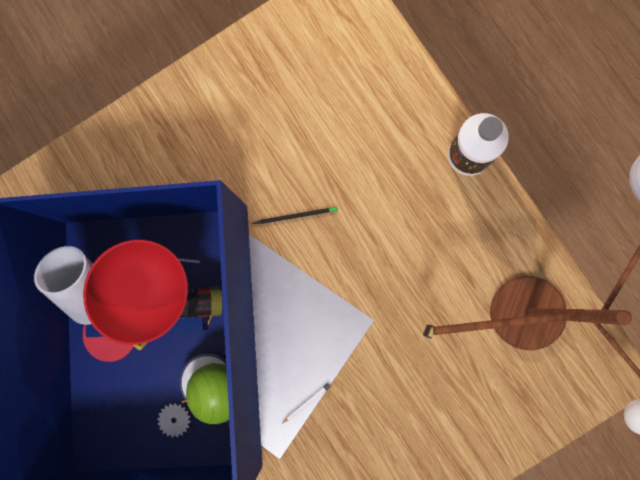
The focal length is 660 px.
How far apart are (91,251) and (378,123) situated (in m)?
0.499

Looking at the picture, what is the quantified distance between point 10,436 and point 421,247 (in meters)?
0.630

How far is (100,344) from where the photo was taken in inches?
40.04

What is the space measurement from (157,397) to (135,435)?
0.067 m

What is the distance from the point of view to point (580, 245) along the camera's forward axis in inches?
72.53

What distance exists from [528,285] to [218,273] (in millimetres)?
470

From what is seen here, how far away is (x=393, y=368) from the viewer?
3.287 feet

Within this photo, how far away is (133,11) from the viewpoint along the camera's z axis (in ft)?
6.446

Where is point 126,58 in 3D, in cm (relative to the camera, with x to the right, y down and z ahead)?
(-58.0, -54.4, 195.1)

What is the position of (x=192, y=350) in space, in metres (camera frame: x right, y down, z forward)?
(-0.198, 0.171, 1.014)

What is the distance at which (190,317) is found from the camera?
3.078 feet

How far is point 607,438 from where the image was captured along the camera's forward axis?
1790 millimetres

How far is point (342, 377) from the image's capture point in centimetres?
100.4

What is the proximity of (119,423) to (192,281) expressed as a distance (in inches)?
9.68

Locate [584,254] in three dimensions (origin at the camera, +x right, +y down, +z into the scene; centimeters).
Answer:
(72.7, 4.0, 183.9)

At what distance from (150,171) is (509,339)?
0.612m

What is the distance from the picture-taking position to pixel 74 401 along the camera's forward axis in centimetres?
101.4

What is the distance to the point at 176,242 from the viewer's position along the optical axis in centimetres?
103.2
